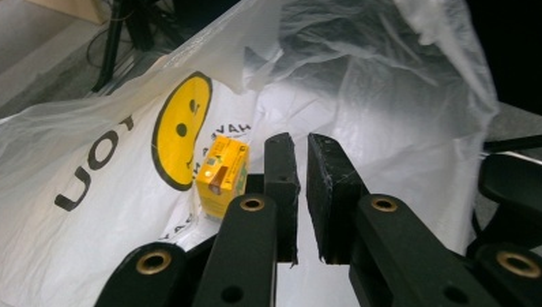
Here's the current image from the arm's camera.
Looking through the camera, the spot at (112,83) is about 141.0 cm away.
From the lens, the juice box at (224,175) is about 31.4 cm away.
Comparing how far the spot at (312,98) and the spot at (60,243) are from the camera, the farther is the spot at (312,98).
